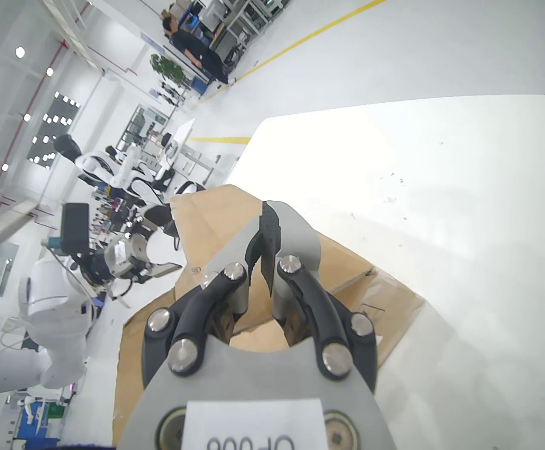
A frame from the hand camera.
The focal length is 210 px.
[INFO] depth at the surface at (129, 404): 0.2m
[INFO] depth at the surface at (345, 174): 0.4m
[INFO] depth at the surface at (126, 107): 5.8m
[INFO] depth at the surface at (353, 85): 1.4m
